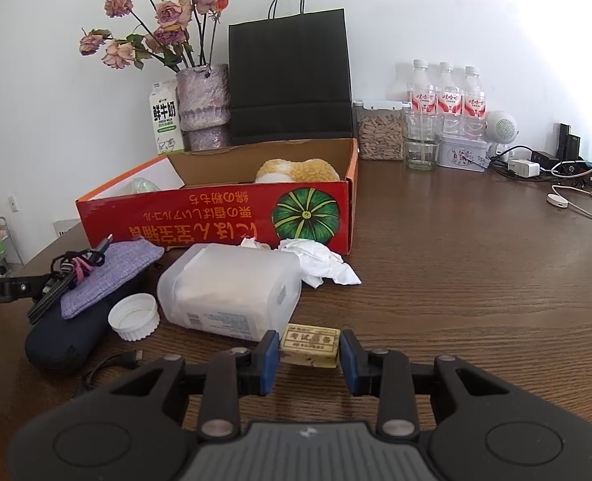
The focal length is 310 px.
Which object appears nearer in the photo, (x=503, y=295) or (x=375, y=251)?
(x=503, y=295)

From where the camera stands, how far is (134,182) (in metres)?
0.324

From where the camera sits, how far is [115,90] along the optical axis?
2.450 feet

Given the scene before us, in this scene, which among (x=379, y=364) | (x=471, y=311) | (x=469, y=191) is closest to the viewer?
(x=379, y=364)

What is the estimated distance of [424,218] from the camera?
0.345 metres

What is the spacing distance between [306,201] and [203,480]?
233 mm

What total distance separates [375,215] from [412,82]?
41.4 cm

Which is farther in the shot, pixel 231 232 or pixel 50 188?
pixel 50 188

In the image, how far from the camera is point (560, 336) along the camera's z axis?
0.154m

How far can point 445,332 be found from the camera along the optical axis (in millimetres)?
182

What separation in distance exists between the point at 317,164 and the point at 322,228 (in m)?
0.136

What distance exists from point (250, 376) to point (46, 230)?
1.535 metres

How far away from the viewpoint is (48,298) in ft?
0.633

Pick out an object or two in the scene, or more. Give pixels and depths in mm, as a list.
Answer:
- dark case (64, 337): 166 mm
- yellow plush (296, 171): 363 mm
- purple pouch (115, 272): 205 mm
- white tissue pack (231, 293): 180 mm
- white cap (133, 317): 201 mm
- small yellowish eraser (311, 343): 139 mm

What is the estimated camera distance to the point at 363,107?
0.563 m

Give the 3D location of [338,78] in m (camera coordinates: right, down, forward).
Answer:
(0.080, -0.318, 0.540)

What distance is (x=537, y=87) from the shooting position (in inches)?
20.35

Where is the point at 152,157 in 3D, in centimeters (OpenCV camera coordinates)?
(-42.9, -25.3, 82.7)
